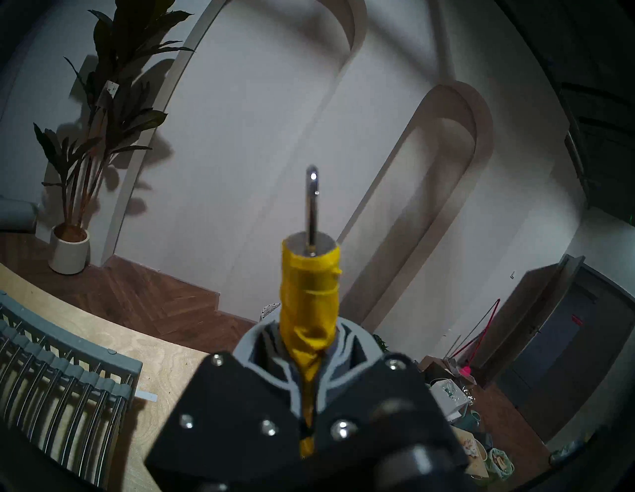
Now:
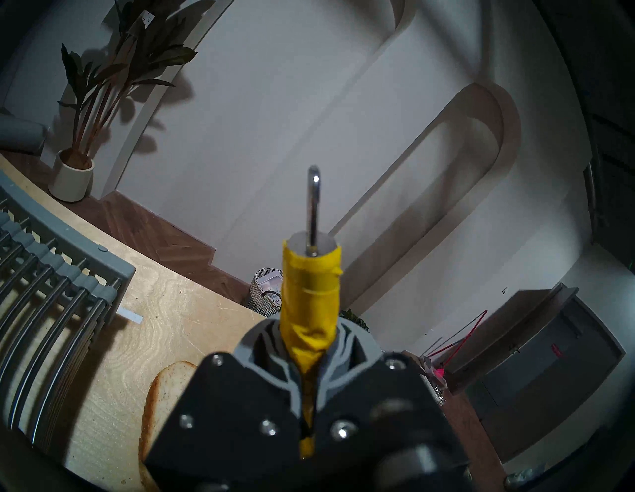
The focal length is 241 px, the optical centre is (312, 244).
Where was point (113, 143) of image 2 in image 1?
[103, 211]
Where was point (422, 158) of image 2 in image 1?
[401, 168]
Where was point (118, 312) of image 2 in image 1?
[135, 395]
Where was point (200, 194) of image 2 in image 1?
[195, 244]
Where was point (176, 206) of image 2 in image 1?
[175, 259]
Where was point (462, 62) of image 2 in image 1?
[421, 68]
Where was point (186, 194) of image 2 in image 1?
[182, 247]
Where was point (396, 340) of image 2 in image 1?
[416, 347]
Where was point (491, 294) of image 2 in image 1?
[500, 282]
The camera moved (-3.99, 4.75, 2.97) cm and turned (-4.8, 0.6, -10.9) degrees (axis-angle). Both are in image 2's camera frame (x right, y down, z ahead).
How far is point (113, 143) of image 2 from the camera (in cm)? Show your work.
Match in image 1: (103, 211)
Lens distortion: too large to triangulate
Estimated depth ≈ 113.3 cm
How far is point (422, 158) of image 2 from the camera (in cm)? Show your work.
Match in image 1: (401, 168)
Lens distortion: small
Without the rotation = (401, 168) rotated by (4.8, -0.6, 10.9) degrees = (416, 164)
Disparity in x = 416 - 422 = -6 px, too small to triangulate
Estimated depth ≈ 167.5 cm
